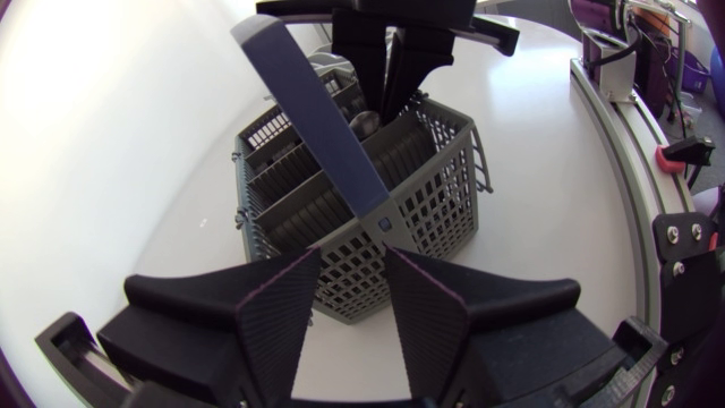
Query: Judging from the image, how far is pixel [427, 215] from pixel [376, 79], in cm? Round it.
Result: About 9 cm apart.
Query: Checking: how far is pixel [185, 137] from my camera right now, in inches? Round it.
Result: I'd say 25 in.
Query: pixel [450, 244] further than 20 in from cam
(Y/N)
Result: N
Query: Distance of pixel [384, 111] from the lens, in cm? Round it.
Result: Roughly 17 cm.
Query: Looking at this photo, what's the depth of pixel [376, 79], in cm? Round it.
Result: It's roughly 14 cm from the lens.
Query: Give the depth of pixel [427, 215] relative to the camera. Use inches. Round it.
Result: Close to 6 in.
